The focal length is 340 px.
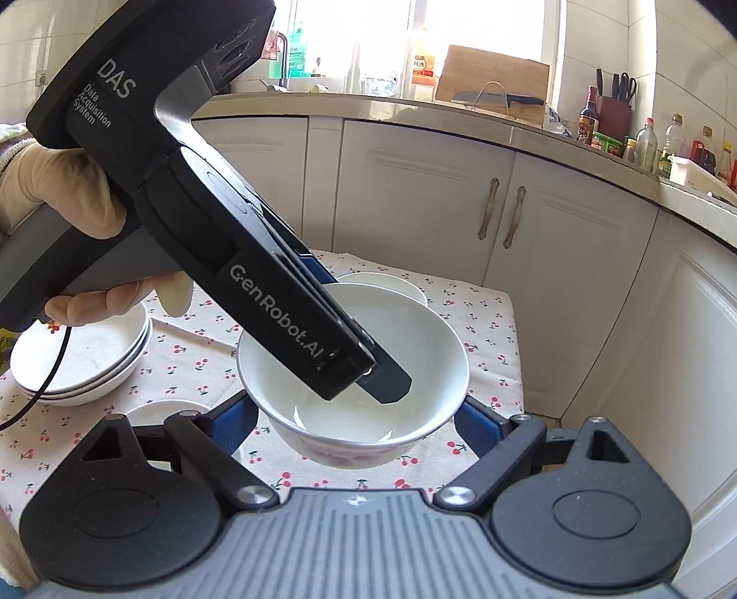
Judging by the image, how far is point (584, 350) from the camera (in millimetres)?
748

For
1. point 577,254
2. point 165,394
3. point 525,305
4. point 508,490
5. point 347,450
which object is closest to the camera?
point 508,490

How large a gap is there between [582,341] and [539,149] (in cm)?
48.9

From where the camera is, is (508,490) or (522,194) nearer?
(508,490)

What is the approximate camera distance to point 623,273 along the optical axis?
0.622 m

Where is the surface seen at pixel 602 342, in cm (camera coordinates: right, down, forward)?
(63.3, 6.6, 71.9)

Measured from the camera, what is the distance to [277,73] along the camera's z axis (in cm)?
107.5

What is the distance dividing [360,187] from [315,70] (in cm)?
77.0

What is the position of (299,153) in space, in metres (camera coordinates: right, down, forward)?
(-0.137, -0.387, 0.743)

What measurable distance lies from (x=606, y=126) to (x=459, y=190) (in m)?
0.648

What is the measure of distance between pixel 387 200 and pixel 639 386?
696 millimetres

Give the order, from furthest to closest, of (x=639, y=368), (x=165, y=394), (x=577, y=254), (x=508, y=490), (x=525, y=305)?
(x=525, y=305) → (x=577, y=254) → (x=639, y=368) → (x=165, y=394) → (x=508, y=490)

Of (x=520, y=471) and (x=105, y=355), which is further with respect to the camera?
(x=105, y=355)

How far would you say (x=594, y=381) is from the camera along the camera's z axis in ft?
2.406

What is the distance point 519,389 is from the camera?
0.334 m

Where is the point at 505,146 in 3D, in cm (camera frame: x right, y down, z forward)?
(30.1, -34.4, 58.8)

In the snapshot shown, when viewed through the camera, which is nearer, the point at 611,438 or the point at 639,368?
the point at 611,438

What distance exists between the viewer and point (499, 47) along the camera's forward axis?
2.857ft

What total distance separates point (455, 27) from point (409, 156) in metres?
0.778

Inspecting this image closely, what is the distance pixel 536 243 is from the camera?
671 mm

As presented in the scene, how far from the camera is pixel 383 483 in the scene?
0.237 m

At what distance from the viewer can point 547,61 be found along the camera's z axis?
83.0 centimetres

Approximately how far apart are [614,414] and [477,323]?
0.497 meters
